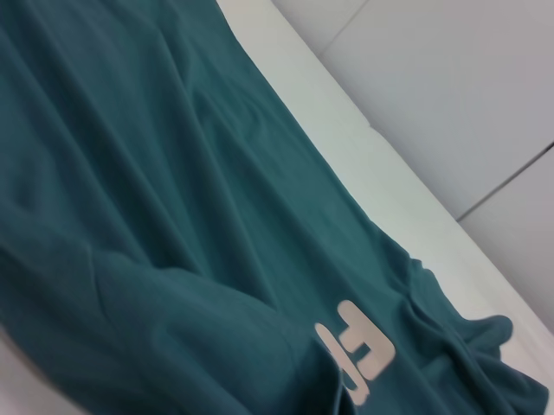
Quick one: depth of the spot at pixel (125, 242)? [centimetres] 26cm from the camera.
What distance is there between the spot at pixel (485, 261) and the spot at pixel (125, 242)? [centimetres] approx 62cm
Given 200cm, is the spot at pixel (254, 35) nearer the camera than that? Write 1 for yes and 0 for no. 1
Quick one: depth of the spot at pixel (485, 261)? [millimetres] Depth: 753mm.
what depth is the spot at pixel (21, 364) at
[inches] About 7in from the camera.
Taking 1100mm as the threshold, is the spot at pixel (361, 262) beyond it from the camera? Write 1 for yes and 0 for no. 0
